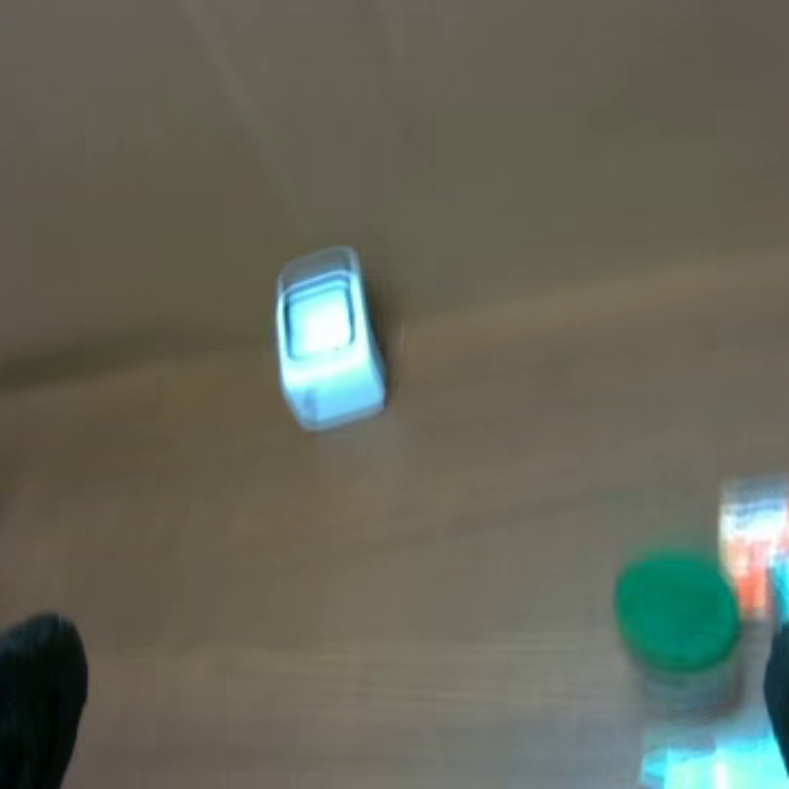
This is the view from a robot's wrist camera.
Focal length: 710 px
Give me the width of the green-lidded jar, please. I need it in cm. No need to be exact. I'd say 6cm.
the depth at the green-lidded jar (cm)? No need to be exact. Roughly 38cm from the viewpoint.
Looking at this picture, how long is the green-lidded jar (cm)? No need to be exact. Somewhere around 9cm.
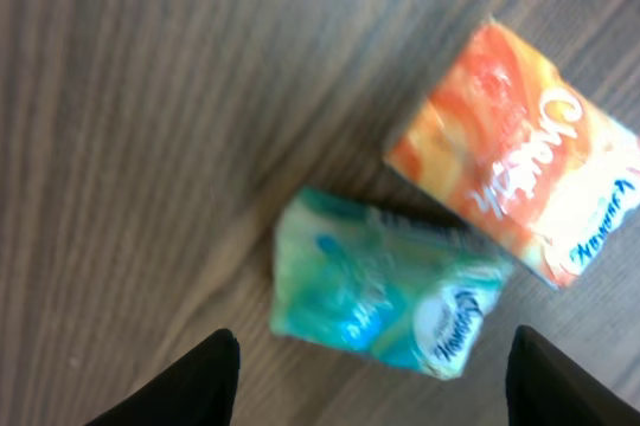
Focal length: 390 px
Give me the width of the small snack packet located at column 511, row 149, please. I need it in cm. No need to be exact. I'd say 5cm.
the depth at the small snack packet located at column 511, row 149 (cm)? No need to be exact. Roughly 11cm from the viewpoint.
Looking at this picture, how long is the small snack packet located at column 511, row 149 (cm)? No need to be exact. Somewhere around 7cm.
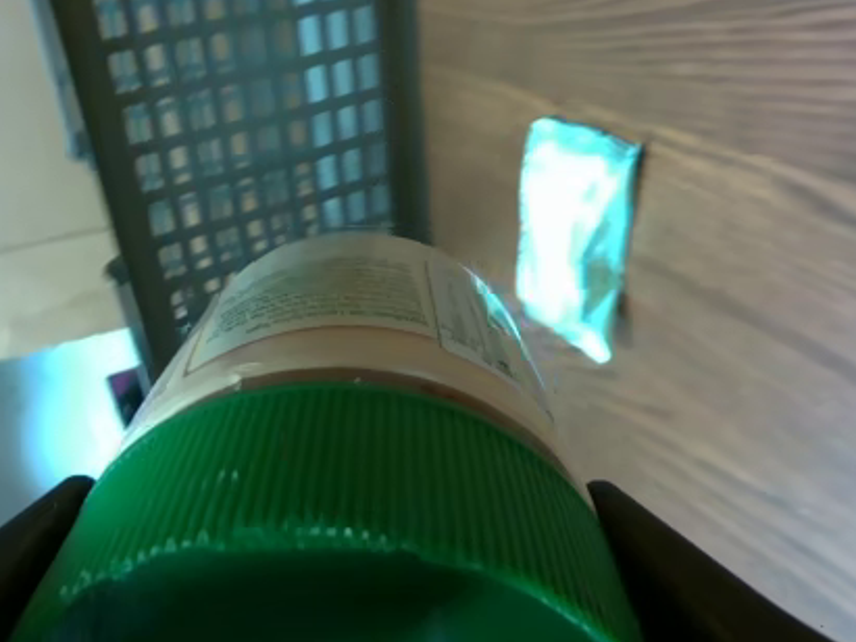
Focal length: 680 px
Give me the width of the teal packet, please. I need it in cm. No need to be exact. I'd say 6cm.
the depth at the green ribbed cap (cm)? No need to be exact. Roughly 6cm from the viewpoint.
Looking at this picture, how long is the teal packet (cm)? No need to be exact. Somewhere around 12cm.
